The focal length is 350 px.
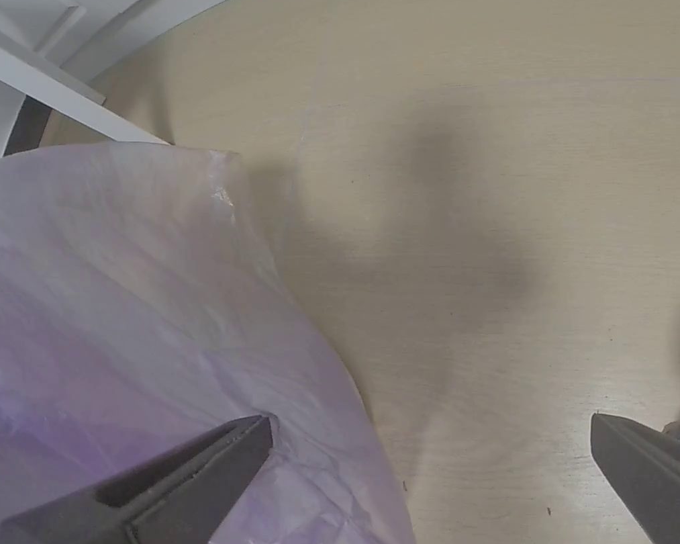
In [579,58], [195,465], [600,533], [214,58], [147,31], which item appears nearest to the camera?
[195,465]

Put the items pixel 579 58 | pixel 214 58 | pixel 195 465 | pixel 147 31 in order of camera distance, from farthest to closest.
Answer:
pixel 147 31 → pixel 214 58 → pixel 579 58 → pixel 195 465

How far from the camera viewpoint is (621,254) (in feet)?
0.584

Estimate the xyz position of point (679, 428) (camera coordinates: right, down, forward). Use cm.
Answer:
(20.1, 10.4, 14.0)

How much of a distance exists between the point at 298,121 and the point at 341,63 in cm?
7.4

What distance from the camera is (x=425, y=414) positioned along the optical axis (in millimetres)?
231

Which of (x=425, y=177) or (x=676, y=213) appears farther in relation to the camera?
(x=425, y=177)

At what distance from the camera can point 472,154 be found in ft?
0.788

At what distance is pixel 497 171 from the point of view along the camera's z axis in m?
0.229

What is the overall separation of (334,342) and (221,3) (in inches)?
21.97

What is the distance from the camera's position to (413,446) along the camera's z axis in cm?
23.2

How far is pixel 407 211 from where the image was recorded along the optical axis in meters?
0.261

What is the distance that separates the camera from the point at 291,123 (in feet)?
1.104

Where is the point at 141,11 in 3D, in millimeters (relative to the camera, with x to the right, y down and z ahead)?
(-371, -433, 490)

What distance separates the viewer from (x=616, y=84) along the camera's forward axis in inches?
7.42

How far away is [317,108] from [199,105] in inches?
7.98

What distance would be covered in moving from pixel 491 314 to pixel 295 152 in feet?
0.757

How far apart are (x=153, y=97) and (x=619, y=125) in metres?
0.620

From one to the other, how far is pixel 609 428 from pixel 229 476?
0.097 metres

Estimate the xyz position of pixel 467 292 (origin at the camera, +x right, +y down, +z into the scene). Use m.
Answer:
(0.087, 0.015, 0.229)

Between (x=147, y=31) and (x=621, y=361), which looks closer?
(x=621, y=361)

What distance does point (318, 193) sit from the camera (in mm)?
305

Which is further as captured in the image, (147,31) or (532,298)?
(147,31)
